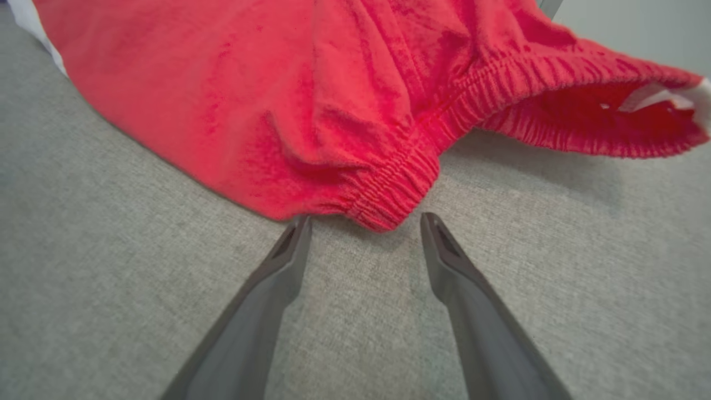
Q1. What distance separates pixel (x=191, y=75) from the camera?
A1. around 5.4 inches

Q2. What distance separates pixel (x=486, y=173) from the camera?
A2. around 5.3 inches

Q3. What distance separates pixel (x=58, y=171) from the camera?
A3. around 5.0 inches

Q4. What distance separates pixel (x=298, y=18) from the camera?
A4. around 5.7 inches

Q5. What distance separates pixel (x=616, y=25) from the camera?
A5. around 18.7 inches

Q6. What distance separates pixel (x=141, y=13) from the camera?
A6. around 5.9 inches

